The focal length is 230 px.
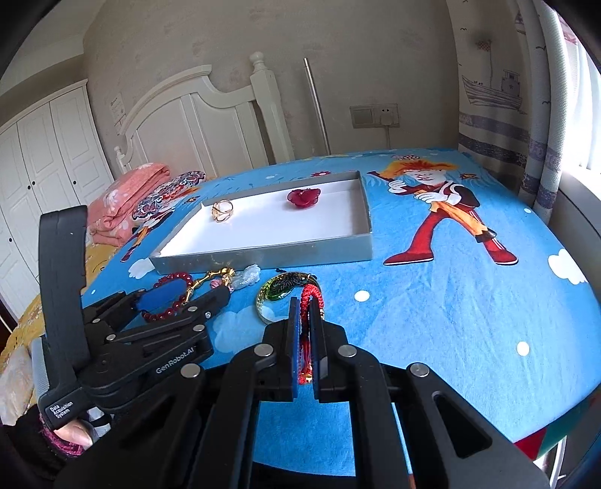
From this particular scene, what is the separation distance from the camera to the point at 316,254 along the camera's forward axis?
22.2 cm

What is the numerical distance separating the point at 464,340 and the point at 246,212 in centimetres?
34.0

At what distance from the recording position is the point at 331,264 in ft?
0.75

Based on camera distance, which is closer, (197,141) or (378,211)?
(378,211)

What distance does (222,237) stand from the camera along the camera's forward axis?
0.32 metres

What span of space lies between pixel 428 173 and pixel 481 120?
22.9cm

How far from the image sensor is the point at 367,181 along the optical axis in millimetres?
370

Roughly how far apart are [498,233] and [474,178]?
0.17 metres

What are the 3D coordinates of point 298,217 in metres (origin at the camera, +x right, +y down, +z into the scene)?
(-0.005, -0.042, 0.312)

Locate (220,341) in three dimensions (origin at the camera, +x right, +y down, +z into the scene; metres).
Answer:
(-0.071, 0.080, 0.181)

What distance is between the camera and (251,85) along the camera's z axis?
710 millimetres

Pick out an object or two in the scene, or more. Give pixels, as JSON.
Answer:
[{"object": "red bead bracelet", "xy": [181, 276]}, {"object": "gold bangle", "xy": [280, 293]}, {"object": "white wardrobe", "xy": [41, 169]}, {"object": "red cord bracelet", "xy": [310, 290]}]

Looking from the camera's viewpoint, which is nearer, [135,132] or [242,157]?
[242,157]

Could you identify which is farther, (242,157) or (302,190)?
(242,157)

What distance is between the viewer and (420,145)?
0.69 m

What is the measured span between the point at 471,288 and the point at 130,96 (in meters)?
1.91

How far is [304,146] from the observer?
2.874ft

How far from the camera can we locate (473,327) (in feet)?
0.43
